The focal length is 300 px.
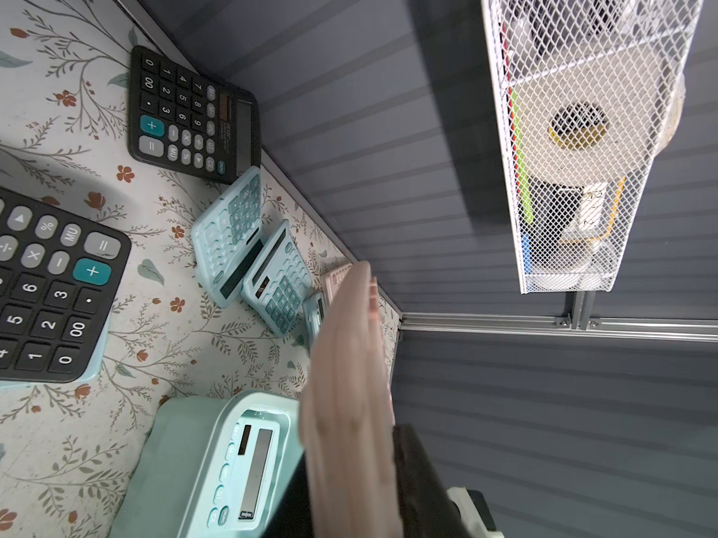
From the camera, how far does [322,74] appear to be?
380mm

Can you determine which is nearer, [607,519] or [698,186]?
[698,186]

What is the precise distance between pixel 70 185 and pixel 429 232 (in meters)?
0.510

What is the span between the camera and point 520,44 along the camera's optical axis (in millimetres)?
212

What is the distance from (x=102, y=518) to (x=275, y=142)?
1.554ft

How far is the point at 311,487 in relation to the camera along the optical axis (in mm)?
63

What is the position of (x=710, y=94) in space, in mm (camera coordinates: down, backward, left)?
(-165, -303, -353)

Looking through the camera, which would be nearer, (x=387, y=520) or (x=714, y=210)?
(x=387, y=520)

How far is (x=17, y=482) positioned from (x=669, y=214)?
77.5 centimetres

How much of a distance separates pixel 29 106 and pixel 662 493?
1.029 m

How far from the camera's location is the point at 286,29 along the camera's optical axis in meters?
0.352

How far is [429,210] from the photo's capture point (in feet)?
1.769

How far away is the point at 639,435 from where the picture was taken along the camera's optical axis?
23.77 inches

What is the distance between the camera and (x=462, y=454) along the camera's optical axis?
728mm

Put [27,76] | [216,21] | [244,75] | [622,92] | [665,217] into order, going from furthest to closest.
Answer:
1. [665,217]
2. [244,75]
3. [216,21]
4. [27,76]
5. [622,92]

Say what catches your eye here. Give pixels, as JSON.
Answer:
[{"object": "pink calculator", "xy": [336, 276]}]

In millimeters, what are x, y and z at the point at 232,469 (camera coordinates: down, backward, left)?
(231, -372, 155)

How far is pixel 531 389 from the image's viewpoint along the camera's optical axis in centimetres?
72.6
